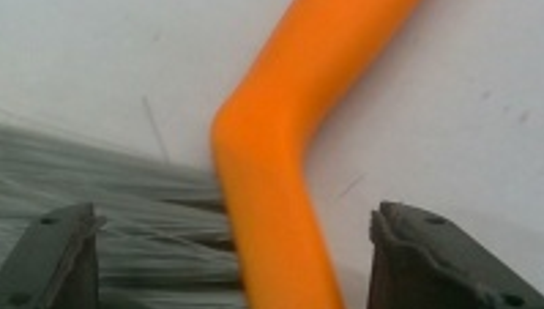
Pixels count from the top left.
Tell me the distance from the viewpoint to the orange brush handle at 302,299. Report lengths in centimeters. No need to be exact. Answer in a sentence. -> Along the camera's viewing axis, the orange brush handle at 302,299 is 10 centimeters out.
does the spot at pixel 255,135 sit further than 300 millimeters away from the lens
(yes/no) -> no
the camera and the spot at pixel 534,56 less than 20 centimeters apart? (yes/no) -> yes
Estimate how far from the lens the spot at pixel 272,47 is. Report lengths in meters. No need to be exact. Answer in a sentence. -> Seen from the camera, the spot at pixel 272,47 lies at a depth of 0.13 meters.
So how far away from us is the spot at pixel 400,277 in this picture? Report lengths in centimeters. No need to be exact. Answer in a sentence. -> The spot at pixel 400,277 lies at roughly 9 centimeters from the camera.
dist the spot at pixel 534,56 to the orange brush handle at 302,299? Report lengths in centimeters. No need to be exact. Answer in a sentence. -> A straight line from the spot at pixel 534,56 to the orange brush handle at 302,299 would be 9 centimeters long.
